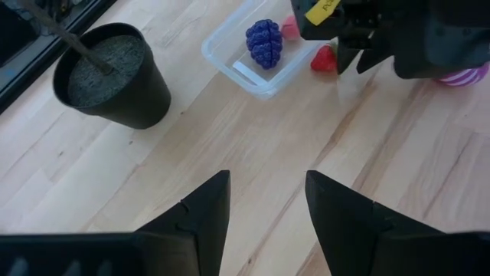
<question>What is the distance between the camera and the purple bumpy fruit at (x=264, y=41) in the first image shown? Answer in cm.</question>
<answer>31.5</answer>
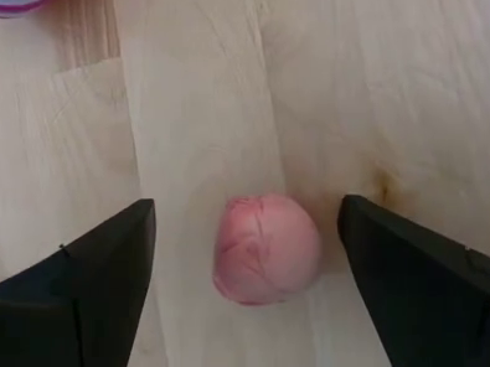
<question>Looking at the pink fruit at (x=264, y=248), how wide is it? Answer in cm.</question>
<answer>2.7</answer>
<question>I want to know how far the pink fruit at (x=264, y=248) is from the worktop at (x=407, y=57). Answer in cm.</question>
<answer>6.2</answer>
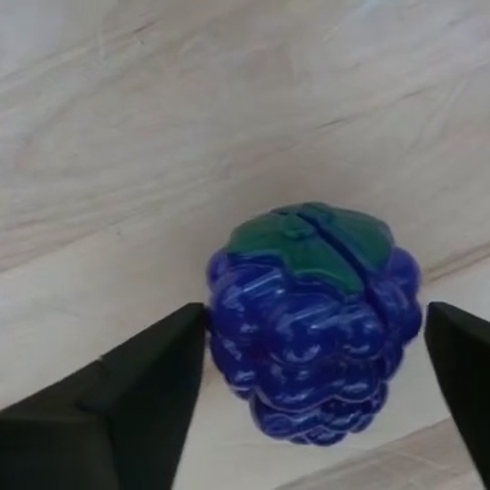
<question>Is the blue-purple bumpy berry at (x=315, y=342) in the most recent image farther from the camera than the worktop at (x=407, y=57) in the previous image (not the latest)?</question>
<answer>no</answer>
